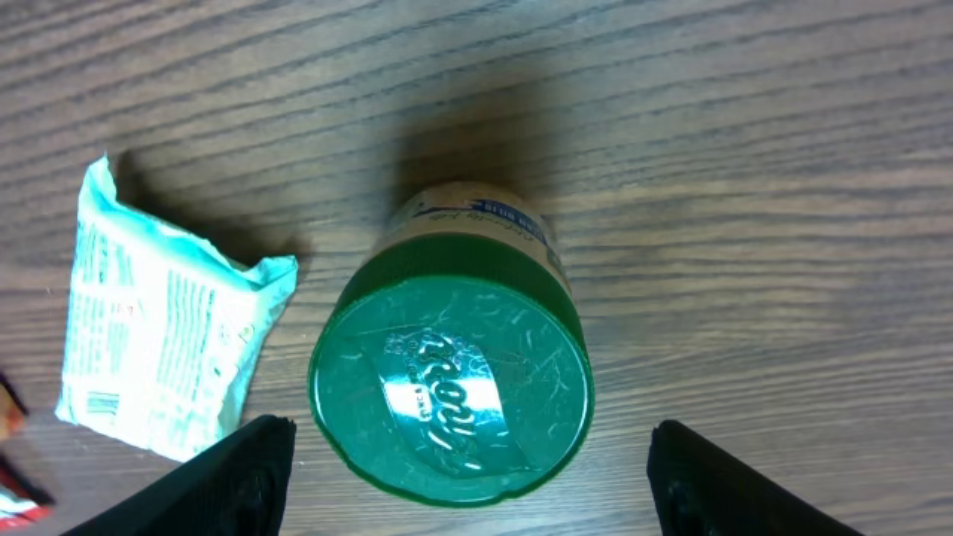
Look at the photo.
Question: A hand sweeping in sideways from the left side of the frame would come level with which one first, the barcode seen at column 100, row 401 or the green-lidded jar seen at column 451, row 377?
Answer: the barcode

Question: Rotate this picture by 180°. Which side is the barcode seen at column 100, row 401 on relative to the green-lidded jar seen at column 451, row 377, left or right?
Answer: right

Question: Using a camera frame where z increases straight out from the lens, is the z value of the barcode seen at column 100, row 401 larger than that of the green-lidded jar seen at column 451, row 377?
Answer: yes

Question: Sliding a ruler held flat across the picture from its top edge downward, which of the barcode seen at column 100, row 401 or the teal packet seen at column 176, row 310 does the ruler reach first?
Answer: the teal packet

